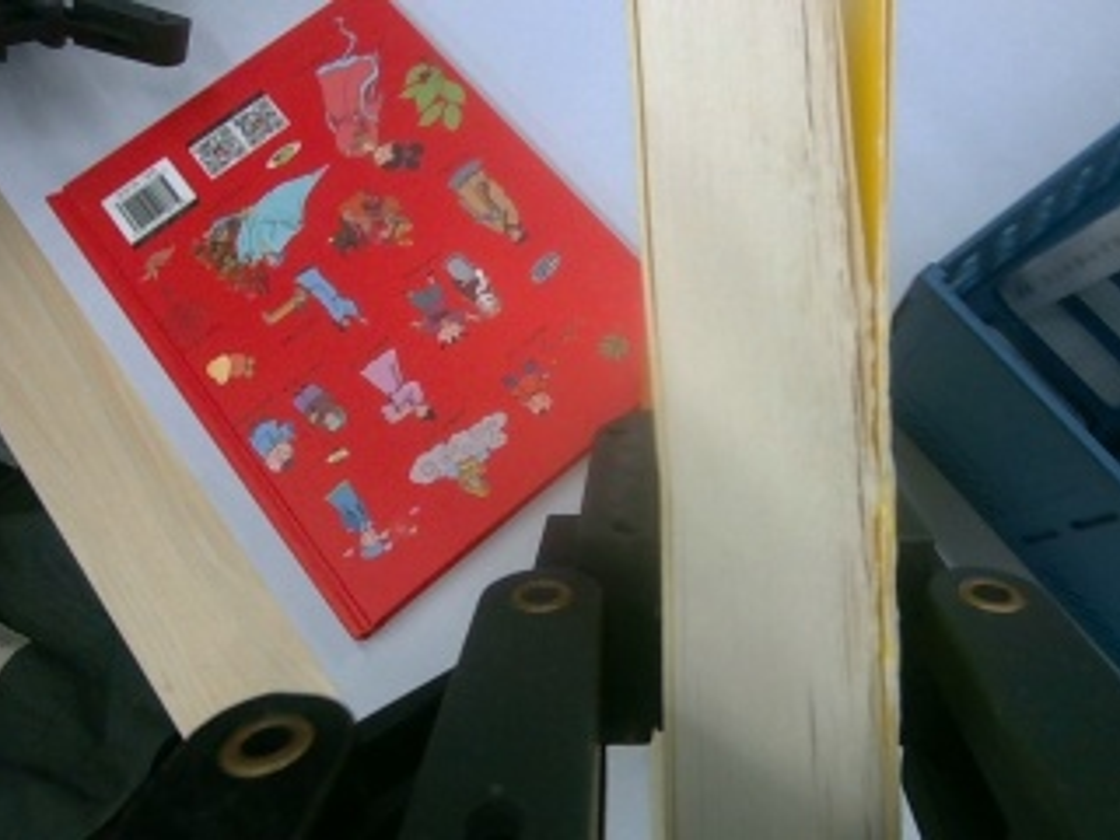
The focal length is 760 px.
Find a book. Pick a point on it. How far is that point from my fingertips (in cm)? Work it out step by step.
Where the fingertips would meet: pixel (710, 465), depth ≈ 11.2 cm
Book: pixel (369, 278), depth ≈ 31.1 cm
Forward = object depth - fingertip depth = 31.1 - 11.2 = 19.9 cm
Right of the fingertips ≈ -12.4 cm
Down from the fingertips ≈ -6.5 cm
Total distance = √(forward² + right² + down²) = √(19.9² + (-12.4)² + (-6.5)²) = 24.3 cm
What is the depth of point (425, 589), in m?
0.286
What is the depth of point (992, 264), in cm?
27.3
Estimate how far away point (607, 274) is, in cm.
30.6
